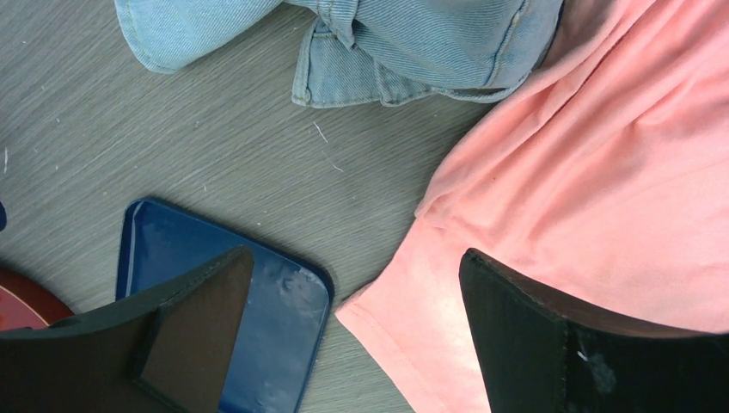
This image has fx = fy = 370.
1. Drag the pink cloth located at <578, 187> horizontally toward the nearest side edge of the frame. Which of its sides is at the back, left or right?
Left.
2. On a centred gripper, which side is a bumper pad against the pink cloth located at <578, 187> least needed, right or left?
Left.
